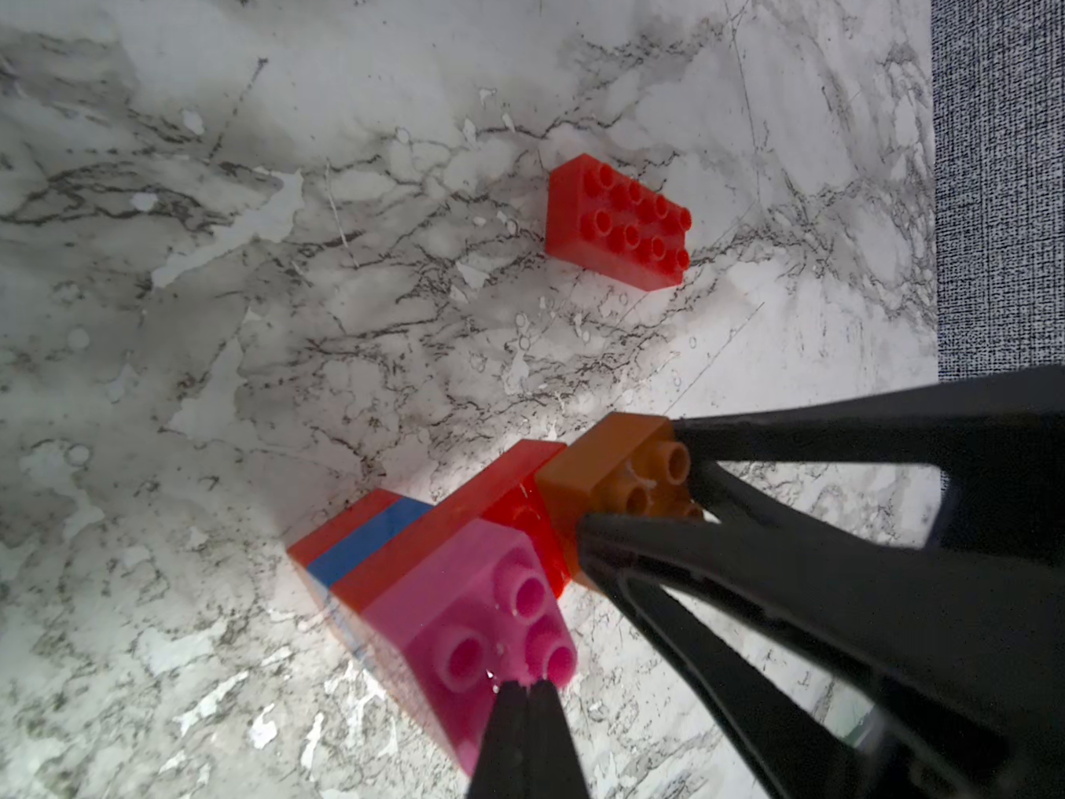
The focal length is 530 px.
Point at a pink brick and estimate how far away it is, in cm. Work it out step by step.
Location: (471, 618)
Edges: (421, 688), (546, 581)
Span in the image = sqrt((546 - 421)^2 + (688 - 581)^2) = 165 px
True span: about 2.7 cm
Distance = focal length * true span / span in the image = 530 * 2.7 / 165 = 8.7 cm
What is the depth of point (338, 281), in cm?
15.1
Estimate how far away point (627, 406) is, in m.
0.226
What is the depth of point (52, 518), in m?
0.114
